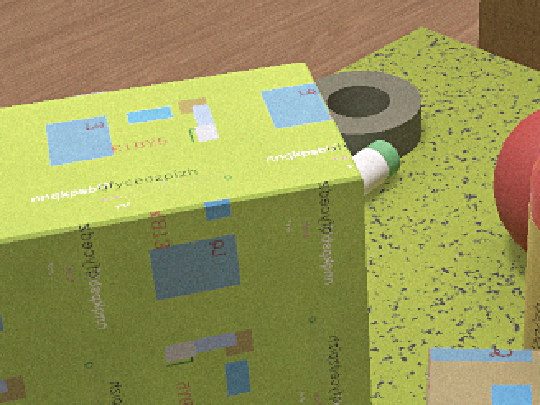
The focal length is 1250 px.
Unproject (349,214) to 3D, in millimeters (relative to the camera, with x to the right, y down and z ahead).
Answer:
(19, 3, 303)

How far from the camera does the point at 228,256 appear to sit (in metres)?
0.302

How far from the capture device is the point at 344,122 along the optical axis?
0.611 metres

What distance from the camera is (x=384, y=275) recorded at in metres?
0.540

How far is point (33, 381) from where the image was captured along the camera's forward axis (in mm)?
311

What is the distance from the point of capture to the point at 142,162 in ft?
1.017

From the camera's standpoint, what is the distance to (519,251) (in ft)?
1.795

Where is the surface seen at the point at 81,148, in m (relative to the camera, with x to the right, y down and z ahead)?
(-0.046, -0.013, 0.317)

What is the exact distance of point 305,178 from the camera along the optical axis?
0.299 metres

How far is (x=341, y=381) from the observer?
333 millimetres

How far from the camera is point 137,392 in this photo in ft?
1.049

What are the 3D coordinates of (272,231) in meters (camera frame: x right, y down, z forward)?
(0.001, 0.007, 0.301)
